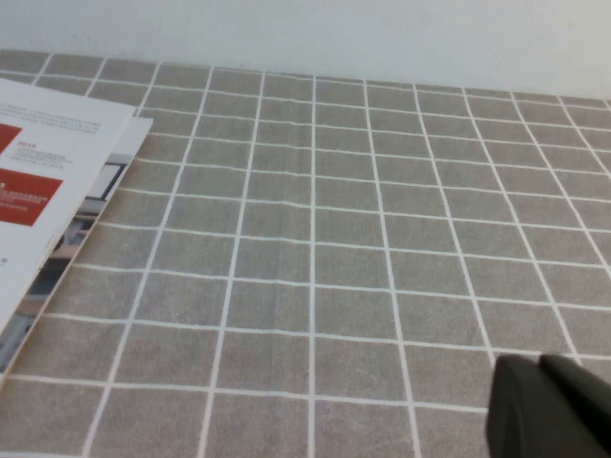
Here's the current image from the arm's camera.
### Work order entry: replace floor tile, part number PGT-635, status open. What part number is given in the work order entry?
The part number is PGT-635.

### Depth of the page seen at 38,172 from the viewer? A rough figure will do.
about 37cm

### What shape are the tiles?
Square or nearly square

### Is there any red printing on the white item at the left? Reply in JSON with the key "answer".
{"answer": "yes"}

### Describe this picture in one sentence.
A grey tiled surface with pale grout lines fills most of the view, with printed sheets or booklets at the left edge and a blurry dark object in the bottom right corner.

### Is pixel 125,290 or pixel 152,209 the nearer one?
pixel 125,290

